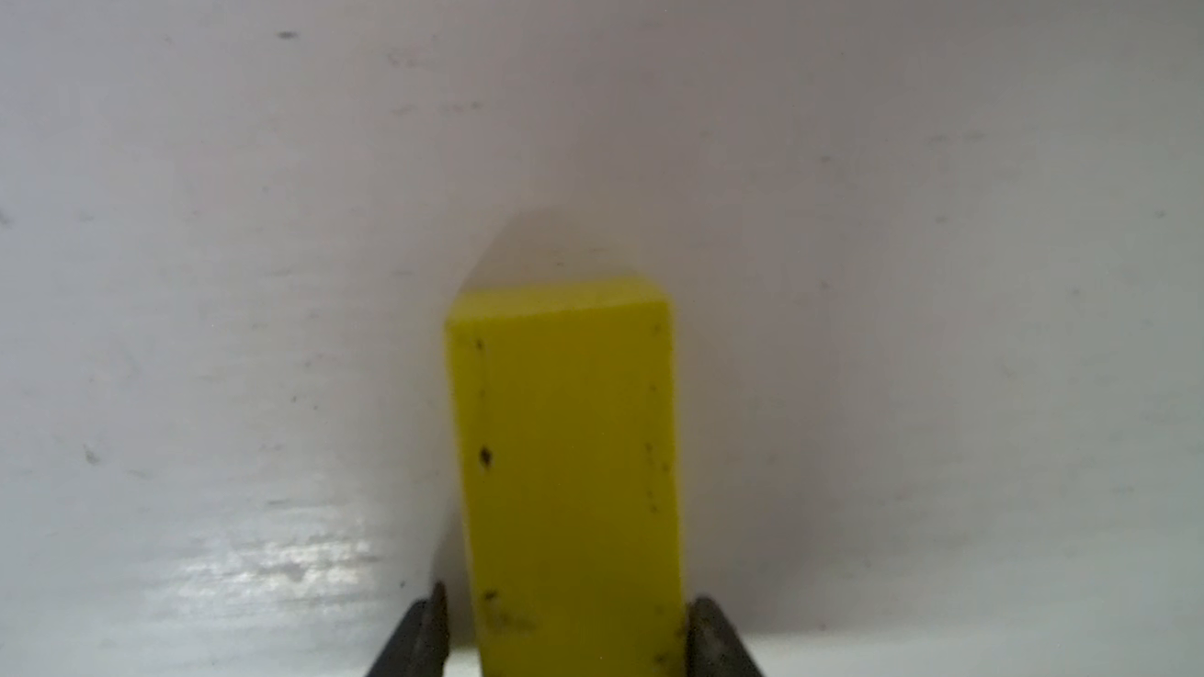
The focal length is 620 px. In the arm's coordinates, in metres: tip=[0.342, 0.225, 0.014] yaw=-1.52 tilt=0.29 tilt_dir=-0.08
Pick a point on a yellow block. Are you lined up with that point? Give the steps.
Yellow block: pixel (560, 355)
Going straight down, the gripper lands at: (550, 633)
Offset right in the picture: about 0.000 m
Offset up in the picture: about 0.045 m
Picture right, in the arm's axes = (cos(yaw), sin(yaw)) = (cos(-1.52), sin(-1.52)) = (0.051, -0.999)
Picture up, in the arm's axes = (-sin(yaw), cos(yaw)) = (0.999, 0.051)
Move = offset right * picture right + offset up * picture up = 0.000 * (0.051, -0.999) + 0.045 * (0.999, 0.051) = (0.045, 0.002) m
Goal = tip + move = (0.342, 0.225) + (0.045, 0.002) = (0.387, 0.227) m
Length of the move = sqrt(0.045^2 + 0.002^2) = 0.045 m
Lined up (within 0.02 m)? 0.045 >= 0.02, so no
